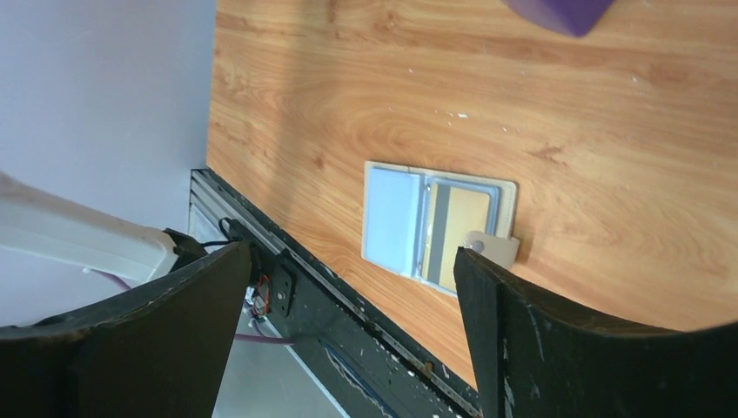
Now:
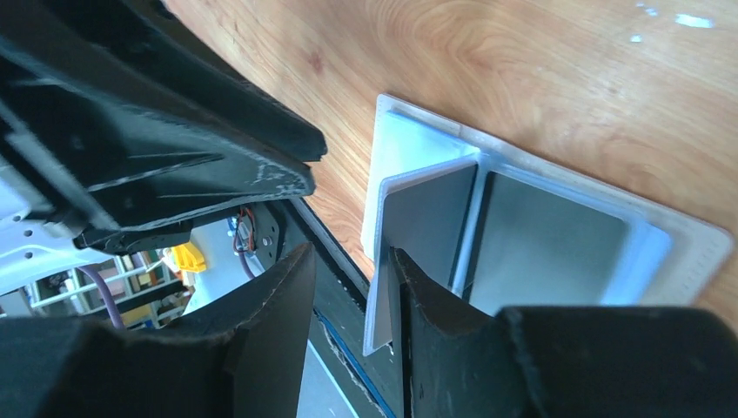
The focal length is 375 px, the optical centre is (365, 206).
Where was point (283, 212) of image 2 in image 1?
[294, 269]
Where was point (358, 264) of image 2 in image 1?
[351, 283]
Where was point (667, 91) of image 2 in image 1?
[463, 138]
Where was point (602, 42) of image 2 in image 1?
[440, 126]
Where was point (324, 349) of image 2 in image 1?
[326, 371]
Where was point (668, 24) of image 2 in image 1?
[456, 117]
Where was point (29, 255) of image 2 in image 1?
hidden
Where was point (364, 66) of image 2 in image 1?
[346, 157]
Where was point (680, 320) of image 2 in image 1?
on the gripper
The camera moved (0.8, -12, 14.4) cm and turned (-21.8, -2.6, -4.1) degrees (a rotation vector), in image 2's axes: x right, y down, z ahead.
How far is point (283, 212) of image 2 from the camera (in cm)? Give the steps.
In image 1: (294, 269)
Lens distortion: small
Without the rotation = (294, 269) rotated by (21.8, 2.6, 4.1) degrees = (312, 120)
Parallax in y = 120 - 212 = -92 px
Pixels from centre = 120 - 206 = -86 px
Depth = (focal length * move down - pixels from centre * move ahead) / parallax = (375 * (-12) - (-86) * 14.4) / (-92) = (-4500 - (-1238.4)) / (-92) = -3261.6 / (-92) = 35.5 cm
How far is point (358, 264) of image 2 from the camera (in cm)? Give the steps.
In image 1: (351, 283)
Lens distortion: small
Without the rotation = (351, 283) rotated by (21.8, 2.6, 4.1) degrees = (368, 138)
Parallax in y = 138 - 264 = -126 px
Pixels from centre = 138 - 206 = -68 px
Depth = (focal length * move down - pixels from centre * move ahead) / parallax = (375 * (-12) - (-68) * 14.4) / (-126) = (-4500 - (-979.2)) / (-126) = -3520.8 / (-126) = 27.9 cm
